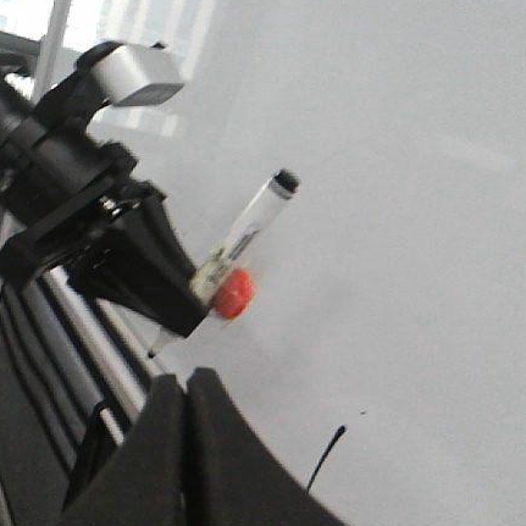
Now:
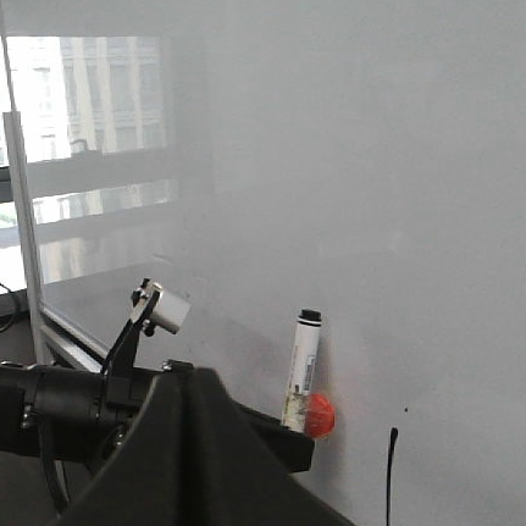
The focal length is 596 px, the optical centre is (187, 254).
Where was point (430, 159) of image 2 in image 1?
[494, 187]
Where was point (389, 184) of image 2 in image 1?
[441, 198]
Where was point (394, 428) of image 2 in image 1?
[343, 426]
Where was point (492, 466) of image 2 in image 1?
[431, 491]
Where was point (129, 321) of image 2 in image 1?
moved
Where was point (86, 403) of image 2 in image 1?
moved
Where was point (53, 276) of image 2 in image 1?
hidden
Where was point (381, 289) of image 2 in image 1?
[389, 294]
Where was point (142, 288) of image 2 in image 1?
moved
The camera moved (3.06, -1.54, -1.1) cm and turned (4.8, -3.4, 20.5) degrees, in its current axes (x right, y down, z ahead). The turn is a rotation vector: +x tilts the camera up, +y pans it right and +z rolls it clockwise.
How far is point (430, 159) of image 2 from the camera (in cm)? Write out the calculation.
Same point in image 1: (494, 187)
Lens distortion: small
Without the rotation = (494, 187) rotated by (-4.8, 3.4, -20.5) degrees = (500, 124)
Parallax in x = 500 - 430 = 70 px
Pixels from centre = 500 - 187 = 313 px
Depth = (focal length · move right - pixels from centre · move ahead) / parallax = (596 · 3.06 - 313 · (-1.1)) / 70 = (1823.76 - (-344.3)) / 70 = 2168.06 / 70 = 31.0 cm
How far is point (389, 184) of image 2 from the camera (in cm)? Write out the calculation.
Same point in image 1: (441, 198)
Lens distortion: small
Without the rotation = (441, 198) rotated by (-4.8, 3.4, -20.5) degrees = (452, 153)
Parallax in x = 452 - 389 = 63 px
Pixels from centre = 452 - 187 = 265 px
Depth = (focal length · move right - pixels from centre · move ahead) / parallax = (596 · 3.06 - 265 · (-1.1)) / 63 = (1823.76 - (-291.5)) / 63 = 2115.26 / 63 = 33.6 cm
